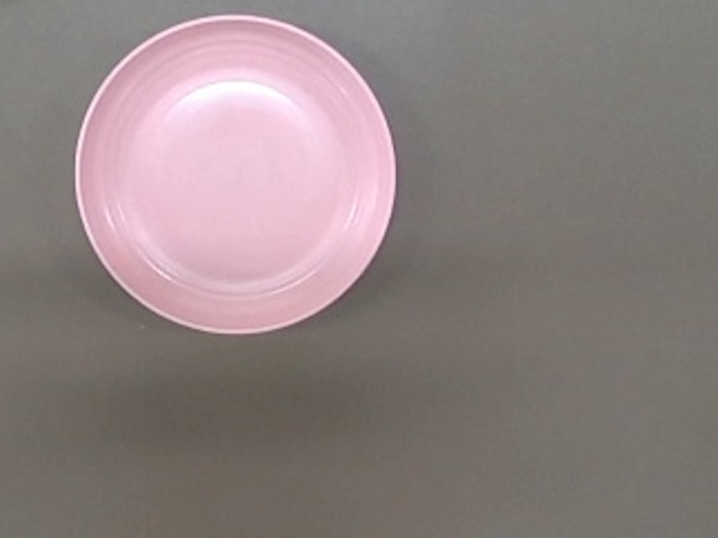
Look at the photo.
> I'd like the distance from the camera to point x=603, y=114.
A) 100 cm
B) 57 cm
B) 57 cm
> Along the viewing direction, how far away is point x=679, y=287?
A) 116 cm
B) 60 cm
B) 60 cm
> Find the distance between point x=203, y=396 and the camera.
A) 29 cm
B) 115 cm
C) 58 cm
C) 58 cm
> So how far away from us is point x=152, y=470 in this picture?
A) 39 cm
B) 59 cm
B) 59 cm
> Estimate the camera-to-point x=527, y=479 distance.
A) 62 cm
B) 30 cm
A) 62 cm
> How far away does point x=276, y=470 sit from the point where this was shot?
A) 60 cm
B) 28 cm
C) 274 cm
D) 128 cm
A) 60 cm
